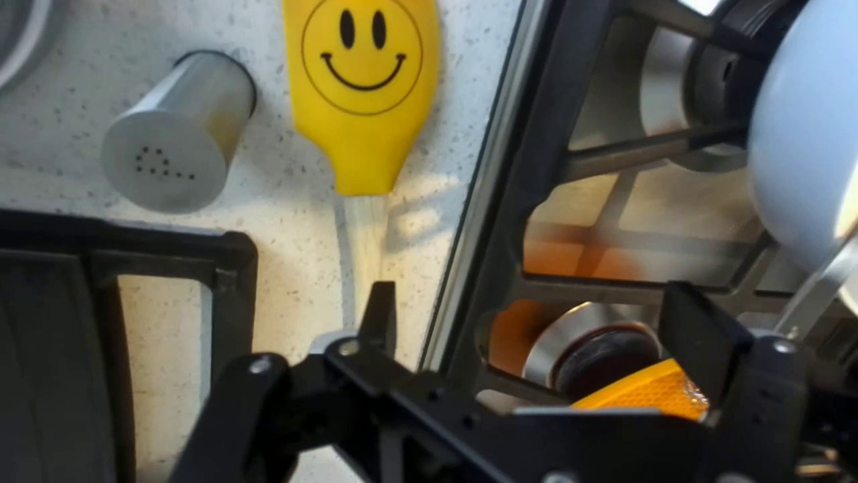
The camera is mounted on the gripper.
the silver shaker @ <177, 135> span across: 0.034 meters
straight-line distance the spatula @ <365, 100> to the silver shaker @ <177, 135>: 0.087 meters
measured depth of the spatula @ <365, 100>: 0.206 meters
